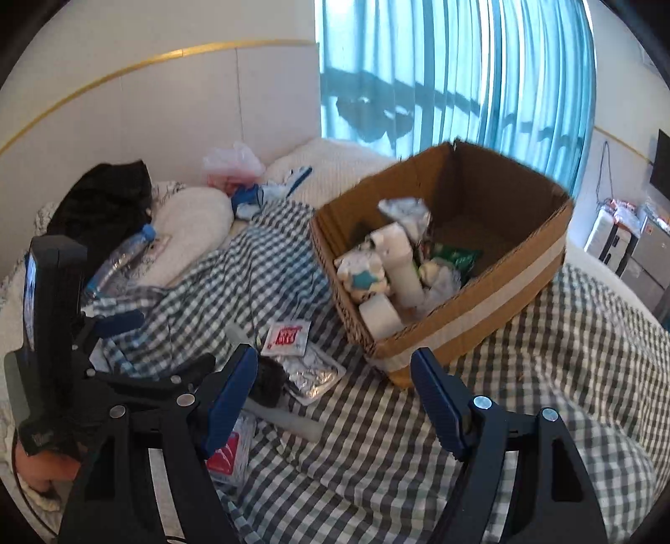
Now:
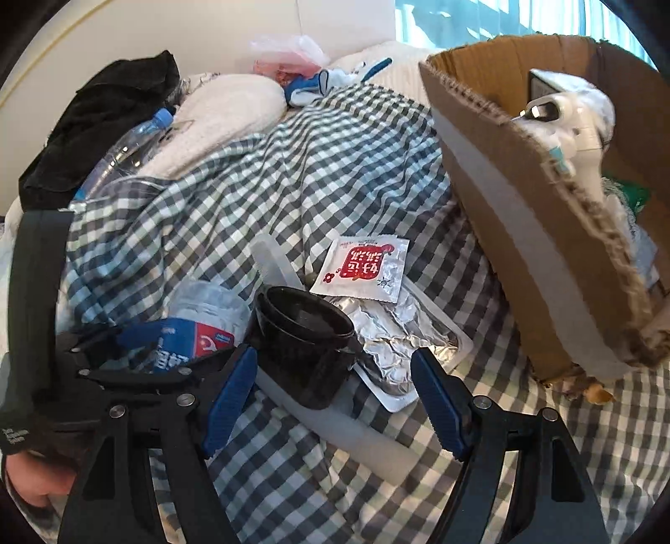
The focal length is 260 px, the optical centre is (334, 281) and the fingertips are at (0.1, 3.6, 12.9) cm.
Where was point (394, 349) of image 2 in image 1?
[304, 377]
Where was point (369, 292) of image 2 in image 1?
[290, 351]
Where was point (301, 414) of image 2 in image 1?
[262, 413]
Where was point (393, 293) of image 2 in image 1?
[302, 350]
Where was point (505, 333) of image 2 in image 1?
[369, 363]
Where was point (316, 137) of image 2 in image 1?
[256, 256]
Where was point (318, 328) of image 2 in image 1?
[265, 369]
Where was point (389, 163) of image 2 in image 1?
[303, 270]
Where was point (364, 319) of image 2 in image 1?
[288, 365]
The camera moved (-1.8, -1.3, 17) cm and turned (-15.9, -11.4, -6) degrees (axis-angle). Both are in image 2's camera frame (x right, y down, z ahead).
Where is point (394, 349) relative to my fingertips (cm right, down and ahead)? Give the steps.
Same point in image 1: (304, 377)
Lens distortion: too large to triangulate
Depth ≈ 14.9 cm
Right of the camera ≈ 3.6 cm
Down from the camera ≈ 4.1 cm
Offset = (right, down, depth) − fingertips = (3.6, 4.1, 14.9) − (0.1, 3.6, 12.9) = (3.5, 0.5, 2.0) cm
Is that point where the fingertips would close? no
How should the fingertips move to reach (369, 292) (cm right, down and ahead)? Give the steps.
Same point in image 1: (290, 351)
Lens distortion: too large to triangulate
Depth ≈ 17.0 cm
Right of the camera = (x − centre x) × depth ÷ focal length = (369 − 334) × 17.0 ÷ 260 = 2.3 cm
Down from the camera = (y − centre y) × depth ÷ focal length = (292 − 281) × 17.0 ÷ 260 = 0.7 cm
Offset = (right, down, depth) − fingertips = (2.3, 0.7, 17.0) − (0.1, 3.6, 12.9) = (2.2, -2.9, 4.1) cm
Is that point where the fingertips would close? no
